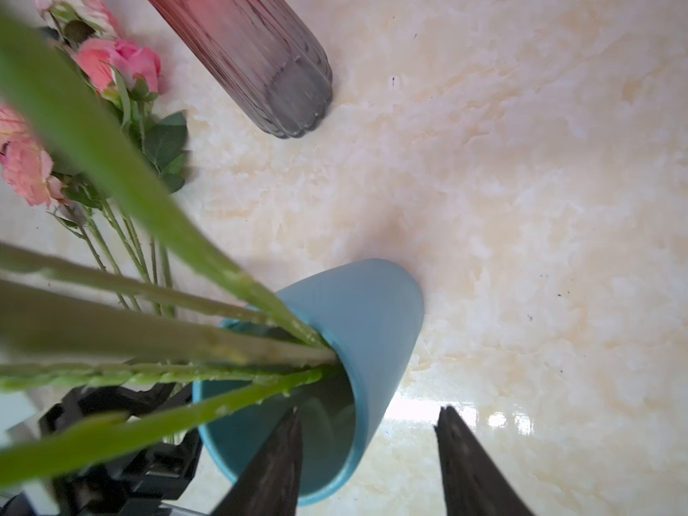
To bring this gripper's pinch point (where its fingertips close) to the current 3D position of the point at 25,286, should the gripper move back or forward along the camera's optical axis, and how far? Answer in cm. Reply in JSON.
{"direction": "back", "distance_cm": 4.6}

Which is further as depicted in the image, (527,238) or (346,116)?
(346,116)

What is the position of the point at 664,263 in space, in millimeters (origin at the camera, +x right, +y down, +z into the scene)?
(288, 4, 234)

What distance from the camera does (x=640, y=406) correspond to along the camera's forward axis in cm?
23.9

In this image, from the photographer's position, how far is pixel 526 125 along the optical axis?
26.9 centimetres

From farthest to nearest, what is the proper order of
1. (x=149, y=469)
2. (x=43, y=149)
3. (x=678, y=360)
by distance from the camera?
(x=43, y=149)
(x=678, y=360)
(x=149, y=469)

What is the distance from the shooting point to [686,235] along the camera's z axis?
0.229 meters

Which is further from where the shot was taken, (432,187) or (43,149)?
(43,149)

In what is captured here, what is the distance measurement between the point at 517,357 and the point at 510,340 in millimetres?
16

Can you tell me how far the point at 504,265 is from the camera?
0.901 feet

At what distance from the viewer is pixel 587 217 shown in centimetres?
25.3

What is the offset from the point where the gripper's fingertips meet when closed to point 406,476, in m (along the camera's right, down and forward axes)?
(0.061, 0.168, 0.209)

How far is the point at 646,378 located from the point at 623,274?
0.090 m

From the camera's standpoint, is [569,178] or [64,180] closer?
[569,178]

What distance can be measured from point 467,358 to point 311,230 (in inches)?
8.38

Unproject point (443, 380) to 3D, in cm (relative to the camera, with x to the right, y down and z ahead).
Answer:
(10.4, 11.9, 29.2)

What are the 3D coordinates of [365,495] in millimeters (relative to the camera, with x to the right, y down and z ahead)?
(25, 245, 316)

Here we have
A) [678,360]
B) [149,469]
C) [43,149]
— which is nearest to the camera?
[149,469]

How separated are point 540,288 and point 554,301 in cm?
1.7

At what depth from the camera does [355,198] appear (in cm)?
32.2

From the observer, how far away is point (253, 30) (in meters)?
0.219

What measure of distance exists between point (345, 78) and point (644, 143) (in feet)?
0.979

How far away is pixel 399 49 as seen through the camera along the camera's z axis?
1.011 ft

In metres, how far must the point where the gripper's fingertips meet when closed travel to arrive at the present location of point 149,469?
0.193

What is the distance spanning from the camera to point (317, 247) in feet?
1.100

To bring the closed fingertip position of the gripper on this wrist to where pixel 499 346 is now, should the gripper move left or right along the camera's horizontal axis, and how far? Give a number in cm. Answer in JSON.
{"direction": "right", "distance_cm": 14.9}

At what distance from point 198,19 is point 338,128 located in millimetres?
158
